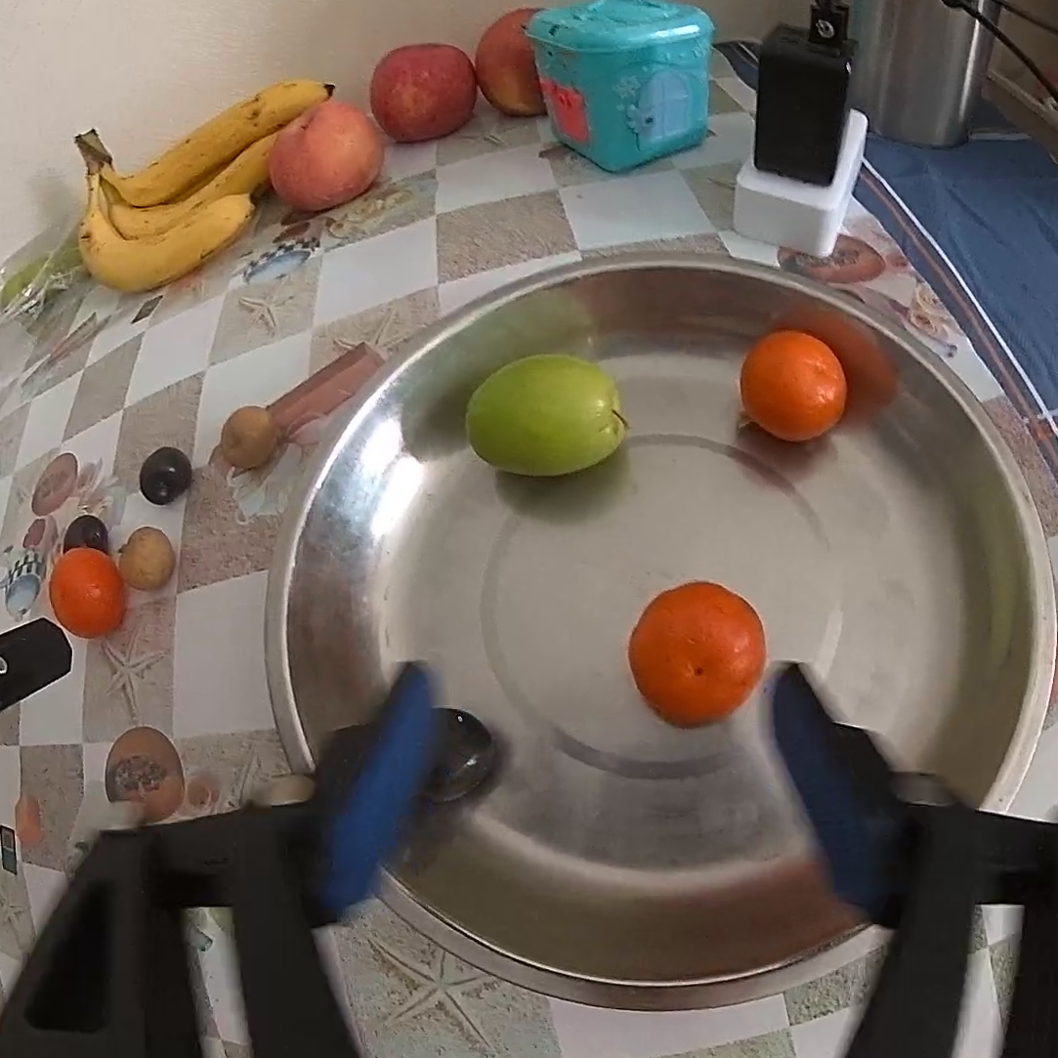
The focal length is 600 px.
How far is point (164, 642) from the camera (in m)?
0.20
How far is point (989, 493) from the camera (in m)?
0.16
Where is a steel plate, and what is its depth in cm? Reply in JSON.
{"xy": [635, 862], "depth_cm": 14.9}
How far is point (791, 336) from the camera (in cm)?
18.5
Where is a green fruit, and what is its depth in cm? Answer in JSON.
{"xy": [548, 416], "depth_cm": 18.0}
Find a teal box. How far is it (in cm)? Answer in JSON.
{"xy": [624, 63], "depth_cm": 22.3}
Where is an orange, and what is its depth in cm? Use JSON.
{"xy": [695, 650], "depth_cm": 14.5}
